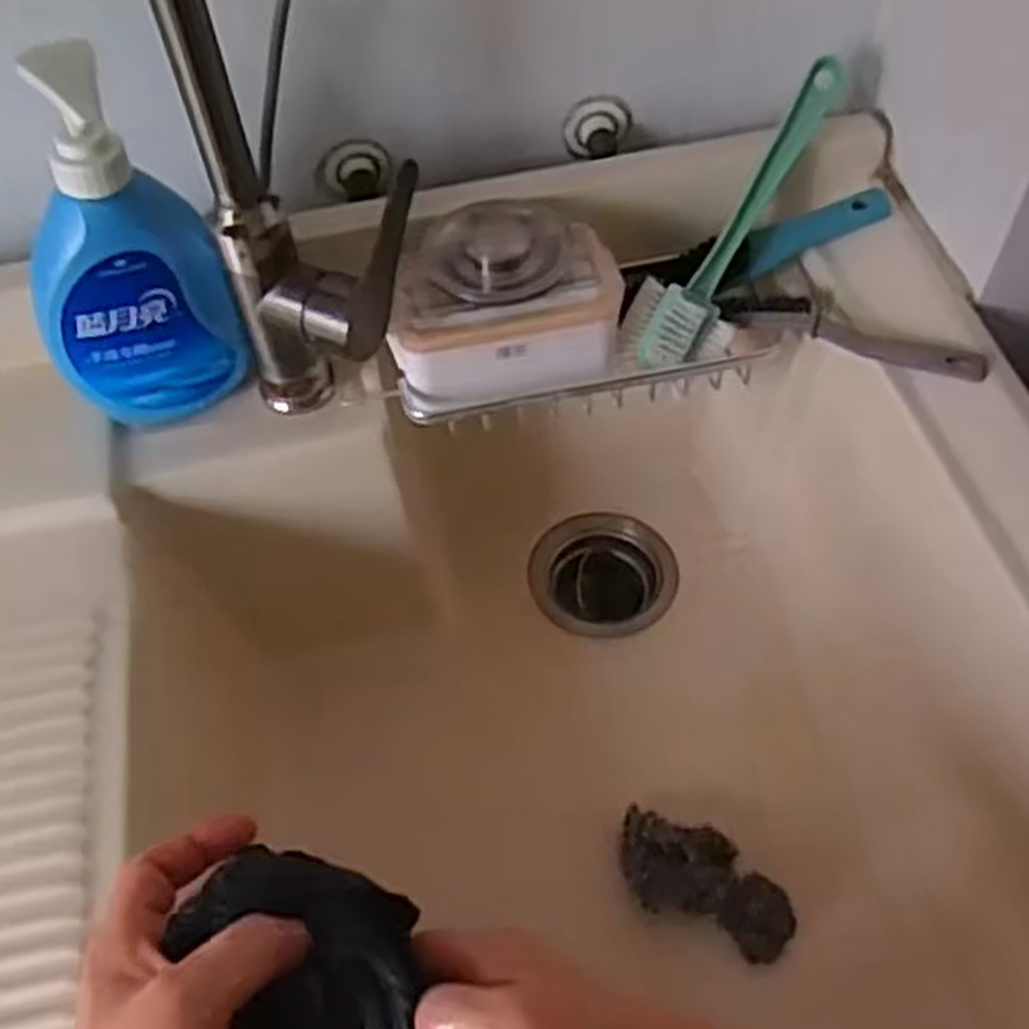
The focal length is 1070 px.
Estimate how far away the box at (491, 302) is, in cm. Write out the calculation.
Edge pixels: (393, 302), (621, 302)
Actual size across the view ≈ 13.1 cm
Apparent size = 621 − 393 = 228 px
Depth = focal length × actual size ÷ apparent size = 1070 × 13.1 ÷ 228 = 61.5 cm
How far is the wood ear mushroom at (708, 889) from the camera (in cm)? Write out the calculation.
Edge pixels: (620, 839), (796, 928)
Actual size across the view ≈ 11.7 cm
Apparent size = √((796 − 620)² + (928 − 839)²) = 197 px
Depth = focal length × actual size ÷ apparent size = 1070 × 11.7 ÷ 197 = 63.5 cm
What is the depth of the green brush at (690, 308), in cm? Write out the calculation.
Edge pixels: (824, 56), (654, 370)
Actual size across the view ≈ 21.5 cm
Apparent size = √((824 − 654)² + (370 − 56)²) = 357 px
Depth = focal length × actual size ÷ apparent size = 1070 × 21.5 ÷ 357 = 64.4 cm
